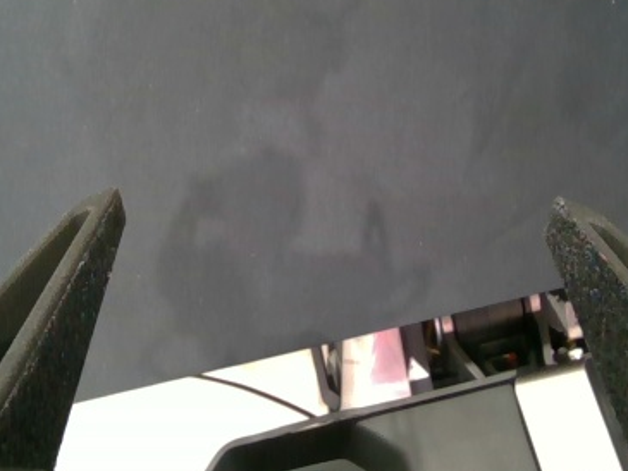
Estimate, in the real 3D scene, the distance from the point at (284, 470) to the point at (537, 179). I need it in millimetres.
249
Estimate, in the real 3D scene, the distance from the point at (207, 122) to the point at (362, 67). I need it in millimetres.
90
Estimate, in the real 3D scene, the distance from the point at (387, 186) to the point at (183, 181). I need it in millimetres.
115
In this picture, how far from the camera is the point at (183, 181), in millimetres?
305
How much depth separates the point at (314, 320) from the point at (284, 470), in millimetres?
52
